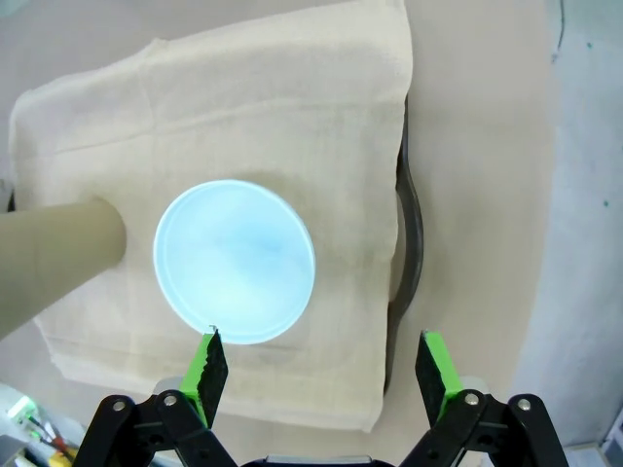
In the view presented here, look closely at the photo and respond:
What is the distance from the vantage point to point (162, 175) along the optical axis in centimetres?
27.4

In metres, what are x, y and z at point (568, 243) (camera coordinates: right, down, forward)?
(0.955, 0.014, 1.080)

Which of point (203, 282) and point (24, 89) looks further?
point (24, 89)

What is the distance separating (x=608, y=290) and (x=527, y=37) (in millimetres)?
1416

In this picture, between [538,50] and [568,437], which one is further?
[568,437]

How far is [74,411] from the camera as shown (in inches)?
15.49

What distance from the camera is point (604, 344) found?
1.129m

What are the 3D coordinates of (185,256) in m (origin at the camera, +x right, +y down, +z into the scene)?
(-0.089, 0.011, 0.235)

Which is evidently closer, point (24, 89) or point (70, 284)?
point (70, 284)

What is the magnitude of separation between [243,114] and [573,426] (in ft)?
6.492

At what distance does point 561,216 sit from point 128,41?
134.3 centimetres

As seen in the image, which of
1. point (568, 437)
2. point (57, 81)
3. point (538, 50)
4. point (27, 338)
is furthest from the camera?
point (568, 437)

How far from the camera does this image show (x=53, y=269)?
0.662 ft

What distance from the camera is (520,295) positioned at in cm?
26.0

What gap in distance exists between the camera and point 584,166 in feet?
3.288

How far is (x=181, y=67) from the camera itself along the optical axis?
23.6 centimetres

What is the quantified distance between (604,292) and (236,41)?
156.1 cm

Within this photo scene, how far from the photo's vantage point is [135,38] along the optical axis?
0.254 meters

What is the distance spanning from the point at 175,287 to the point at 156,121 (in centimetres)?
13.7

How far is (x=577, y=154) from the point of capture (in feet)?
3.271

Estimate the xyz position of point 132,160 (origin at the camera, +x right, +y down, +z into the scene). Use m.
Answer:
(-0.156, -0.069, 0.274)

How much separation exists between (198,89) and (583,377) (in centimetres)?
177.2

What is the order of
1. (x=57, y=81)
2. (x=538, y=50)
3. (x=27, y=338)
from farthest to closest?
(x=27, y=338) > (x=57, y=81) > (x=538, y=50)
